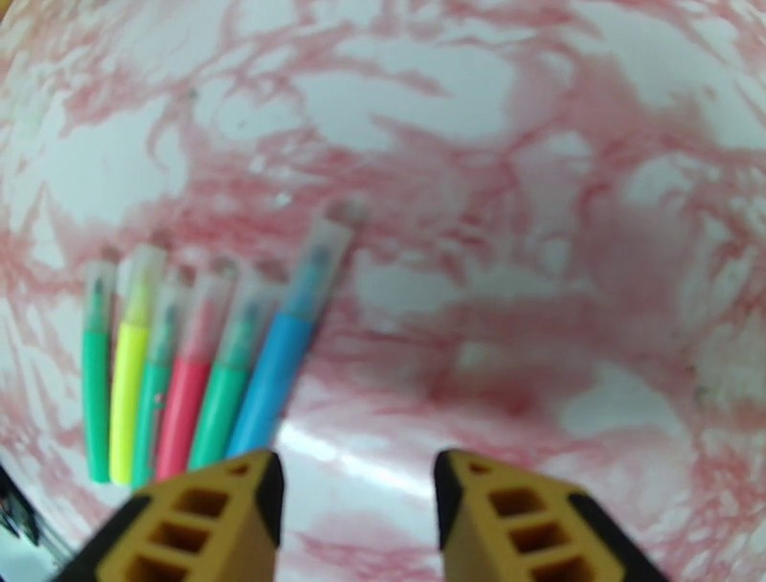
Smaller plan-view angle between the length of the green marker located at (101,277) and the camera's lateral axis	81°
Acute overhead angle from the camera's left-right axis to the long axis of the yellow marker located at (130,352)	74°
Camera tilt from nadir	10°
